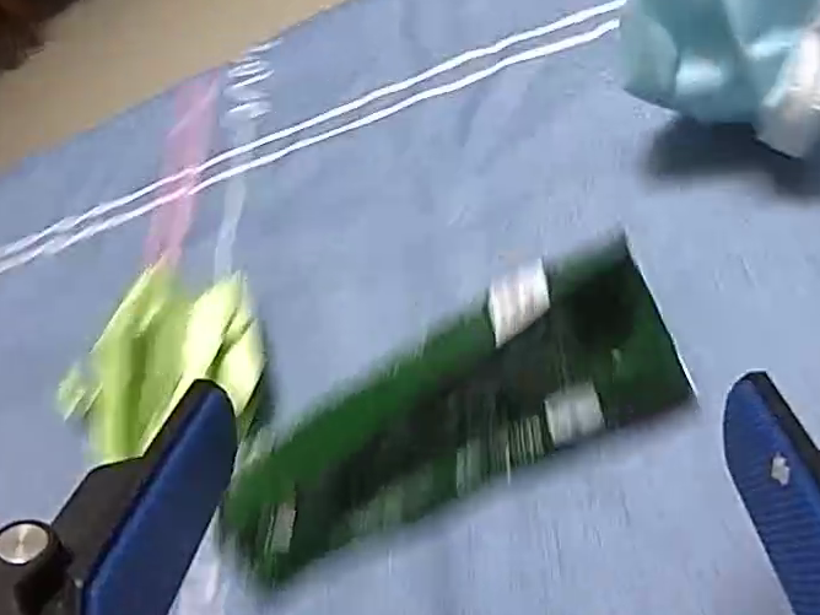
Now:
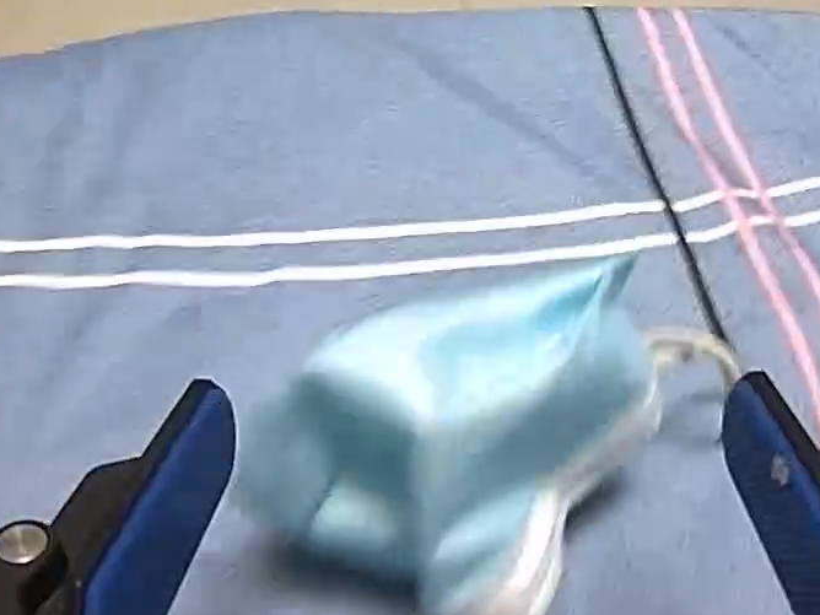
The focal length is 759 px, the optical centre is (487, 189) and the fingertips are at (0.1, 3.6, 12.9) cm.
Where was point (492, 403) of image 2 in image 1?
out of view
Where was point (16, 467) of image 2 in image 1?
[454, 192]
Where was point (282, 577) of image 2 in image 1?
[660, 170]
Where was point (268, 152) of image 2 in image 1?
out of view
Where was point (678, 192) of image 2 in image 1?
out of view
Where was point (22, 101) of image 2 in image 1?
[368, 13]
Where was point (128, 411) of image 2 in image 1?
[526, 132]
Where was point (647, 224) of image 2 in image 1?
out of view
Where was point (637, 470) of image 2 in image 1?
out of view
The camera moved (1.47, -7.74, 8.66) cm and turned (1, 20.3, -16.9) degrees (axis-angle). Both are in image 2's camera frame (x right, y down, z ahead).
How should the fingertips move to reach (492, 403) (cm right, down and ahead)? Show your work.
Match in image 1: out of view, so can't triangulate
Depth: about 10.8 cm
Right of the camera = (x - centre x) * depth / focal length = (492 - 487) * 10.8 / 759 = 0.1 cm
Down from the camera = (y - centre y) * depth / focal length = (403 - 189) * 10.8 / 759 = 3.0 cm
From the fingertips = (right, down, depth) - fingertips = (0.1, 3.0, 10.8) - (0.1, 3.6, 12.9) = (0.0, -0.6, -2.1) cm
Is that point where the fingertips would close? maybe
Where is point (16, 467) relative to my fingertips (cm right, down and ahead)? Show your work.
Match in image 1: (454, 192)
Lens distortion: too large to triangulate
Depth: about 14.6 cm
Right of the camera: about -11.2 cm
Down from the camera: about 6.6 cm
From the fingertips = (right, down, depth) - fingertips = (-11.2, 6.6, 14.6) - (0.1, 3.6, 12.9) = (-11.3, 3.0, 1.7) cm
Is that point where the fingertips would close? no
